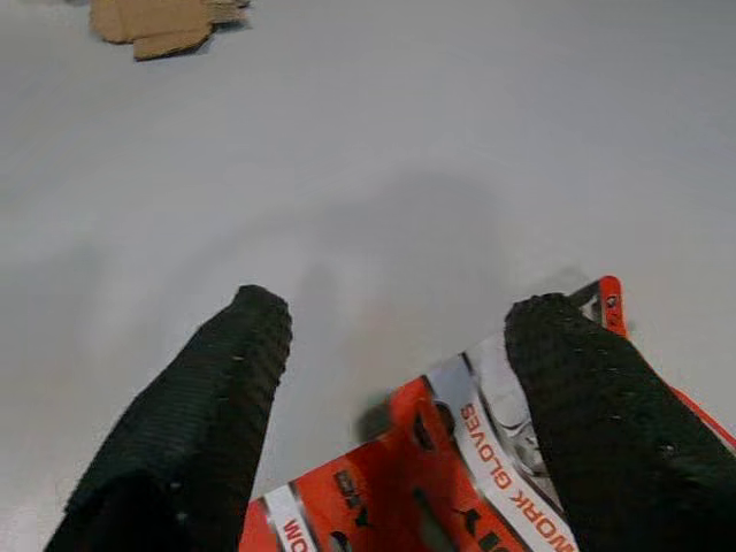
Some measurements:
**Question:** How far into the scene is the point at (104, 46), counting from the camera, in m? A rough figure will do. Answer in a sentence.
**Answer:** In this image, the depth of the point at (104, 46) is roughly 0.28 m.

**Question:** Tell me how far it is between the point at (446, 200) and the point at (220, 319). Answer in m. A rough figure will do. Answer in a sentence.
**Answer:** The 3D distance between the point at (446, 200) and the point at (220, 319) comes to 0.13 m.

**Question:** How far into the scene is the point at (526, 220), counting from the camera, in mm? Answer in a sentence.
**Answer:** Seen from the camera, the point at (526, 220) lies at a depth of 187 mm.

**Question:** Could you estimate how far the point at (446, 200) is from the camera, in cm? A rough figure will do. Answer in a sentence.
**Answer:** The z-distance from the camera to the point at (446, 200) is 19 cm.

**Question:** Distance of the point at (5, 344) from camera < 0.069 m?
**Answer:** No

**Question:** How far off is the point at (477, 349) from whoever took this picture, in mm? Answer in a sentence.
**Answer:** The camera sees the point at (477, 349) at a depth of 144 mm.

